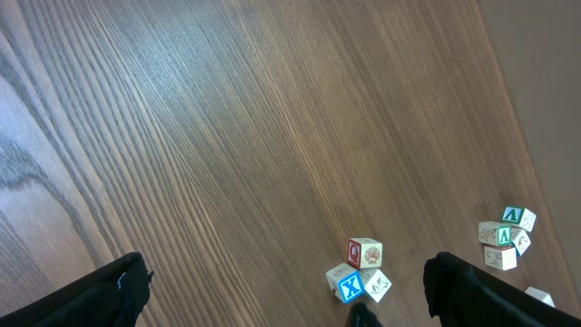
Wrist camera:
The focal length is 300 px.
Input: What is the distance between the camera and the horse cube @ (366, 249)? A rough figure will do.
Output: Roughly 35 centimetres.
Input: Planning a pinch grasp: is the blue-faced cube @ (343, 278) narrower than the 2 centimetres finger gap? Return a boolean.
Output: False
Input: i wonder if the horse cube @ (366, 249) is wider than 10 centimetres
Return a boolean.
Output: False
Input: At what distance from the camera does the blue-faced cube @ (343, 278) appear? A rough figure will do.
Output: Roughly 34 centimetres.
